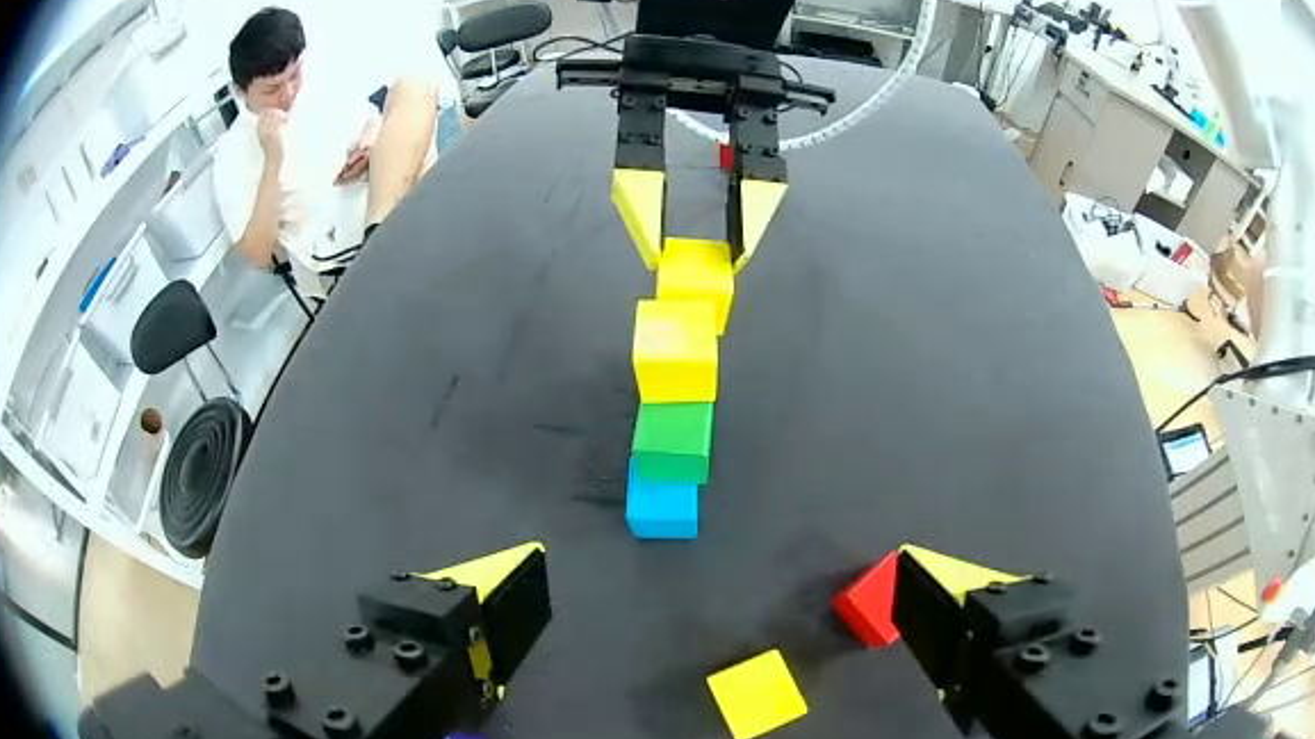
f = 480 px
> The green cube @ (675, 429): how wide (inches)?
about 1.2 inches
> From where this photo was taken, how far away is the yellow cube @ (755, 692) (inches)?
about 6.3 inches
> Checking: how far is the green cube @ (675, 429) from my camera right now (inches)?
about 7.5 inches
